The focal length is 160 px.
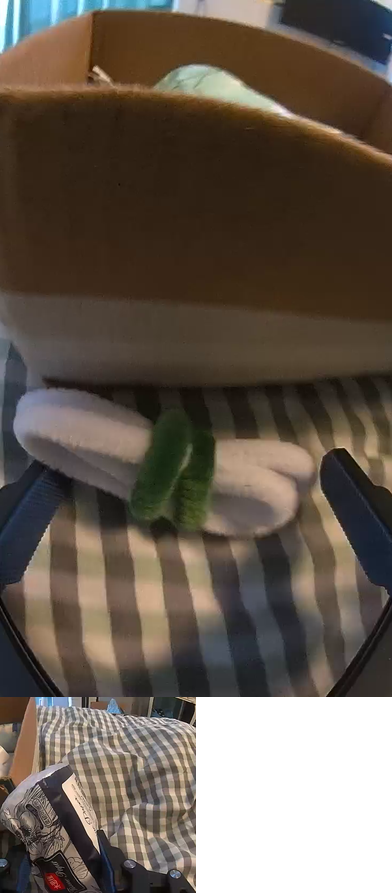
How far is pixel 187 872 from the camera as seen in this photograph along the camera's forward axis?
0.125 metres

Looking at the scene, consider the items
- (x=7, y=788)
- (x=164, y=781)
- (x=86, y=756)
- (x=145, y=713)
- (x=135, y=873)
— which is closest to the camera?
(x=135, y=873)

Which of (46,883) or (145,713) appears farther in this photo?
(145,713)

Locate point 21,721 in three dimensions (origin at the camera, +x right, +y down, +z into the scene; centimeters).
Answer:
(-11.6, -11.7, 20.9)

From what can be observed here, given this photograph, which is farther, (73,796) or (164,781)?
(164,781)

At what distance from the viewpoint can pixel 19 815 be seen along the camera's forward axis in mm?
78

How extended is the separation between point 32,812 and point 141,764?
16.4cm

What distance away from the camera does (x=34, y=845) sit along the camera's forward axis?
0.081 m

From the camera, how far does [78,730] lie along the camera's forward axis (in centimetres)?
27.3

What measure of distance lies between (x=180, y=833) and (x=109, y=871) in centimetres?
13.2

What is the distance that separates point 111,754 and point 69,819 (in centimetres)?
15.3

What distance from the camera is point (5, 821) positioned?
0.258ft

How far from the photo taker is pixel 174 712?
170.3 centimetres

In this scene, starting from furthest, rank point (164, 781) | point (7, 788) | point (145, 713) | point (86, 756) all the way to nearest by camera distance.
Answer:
point (145, 713) → point (86, 756) → point (164, 781) → point (7, 788)

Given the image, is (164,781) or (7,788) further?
(164,781)

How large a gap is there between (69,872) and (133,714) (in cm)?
192.0

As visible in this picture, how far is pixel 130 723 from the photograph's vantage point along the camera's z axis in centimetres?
35.0

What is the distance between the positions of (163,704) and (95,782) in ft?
6.429

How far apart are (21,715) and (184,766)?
24.6 centimetres

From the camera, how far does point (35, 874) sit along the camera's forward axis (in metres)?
0.087

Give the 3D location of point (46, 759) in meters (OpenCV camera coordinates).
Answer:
(-0.076, -0.053, 0.221)

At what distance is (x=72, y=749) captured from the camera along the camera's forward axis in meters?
0.236

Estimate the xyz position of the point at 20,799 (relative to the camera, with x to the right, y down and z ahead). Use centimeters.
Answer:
(-4.1, 0.3, 7.7)
